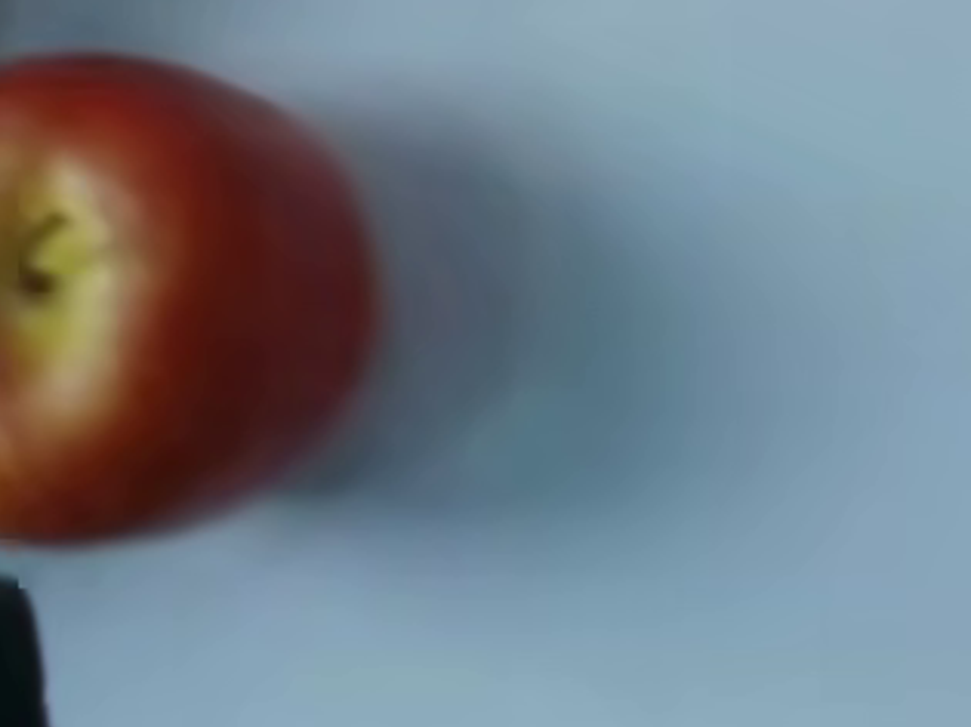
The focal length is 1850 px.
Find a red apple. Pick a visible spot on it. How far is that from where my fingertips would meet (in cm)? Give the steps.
Where the fingertips would meet: at (776, 634), depth ~ 12.0 cm
Red apple: at (94, 297), depth ~ 27.1 cm
Forward = object depth - fingertip depth = 27.1 - 12.0 = 15.1 cm
Right of the fingertips ~ -9.3 cm
Down from the fingertips ~ -1.0 cm
Distance = sqrt(forward**2 + right**2 + down**2) = sqrt(15.1**2 + (-9.3)**2 + (-1.0)**2) = 17.8 cm
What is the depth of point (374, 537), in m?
0.336
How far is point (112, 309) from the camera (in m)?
0.271
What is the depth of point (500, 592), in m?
0.332
